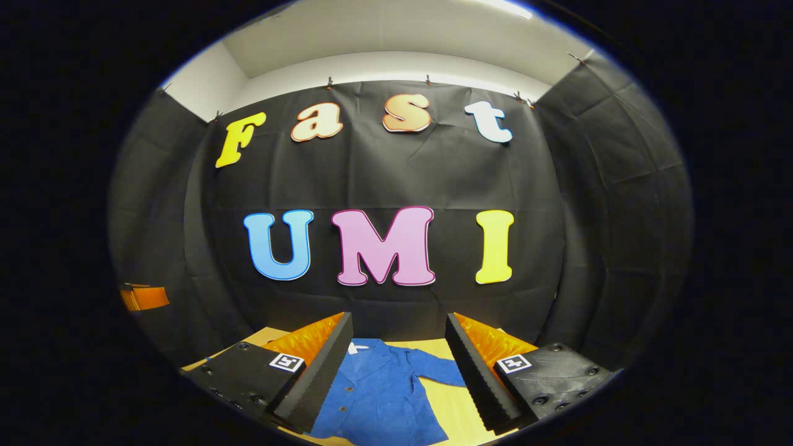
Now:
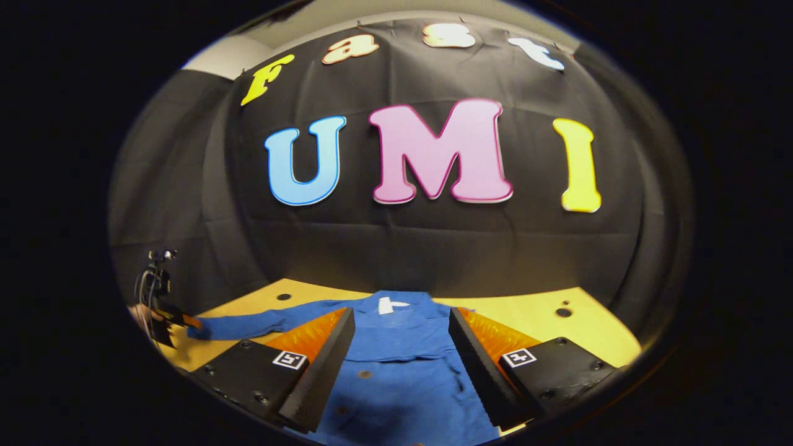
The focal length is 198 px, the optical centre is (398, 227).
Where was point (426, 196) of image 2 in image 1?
[375, 281]
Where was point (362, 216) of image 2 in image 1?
[328, 291]
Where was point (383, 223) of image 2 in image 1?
[344, 297]
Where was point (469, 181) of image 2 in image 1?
[405, 272]
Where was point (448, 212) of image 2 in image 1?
[391, 291]
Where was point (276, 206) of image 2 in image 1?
[258, 276]
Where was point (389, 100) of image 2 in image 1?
[348, 200]
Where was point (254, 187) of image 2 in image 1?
[236, 255]
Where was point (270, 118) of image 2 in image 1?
[246, 194]
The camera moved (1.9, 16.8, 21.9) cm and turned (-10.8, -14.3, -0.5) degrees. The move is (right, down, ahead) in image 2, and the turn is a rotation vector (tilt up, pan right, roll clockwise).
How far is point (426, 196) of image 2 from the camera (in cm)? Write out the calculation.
Match in image 1: (375, 281)
Lens distortion: too large to triangulate
Estimated depth ≈ 47.9 cm
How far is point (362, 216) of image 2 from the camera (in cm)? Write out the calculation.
Match in image 1: (328, 291)
Lens distortion: too large to triangulate
Estimated depth ≈ 53.8 cm
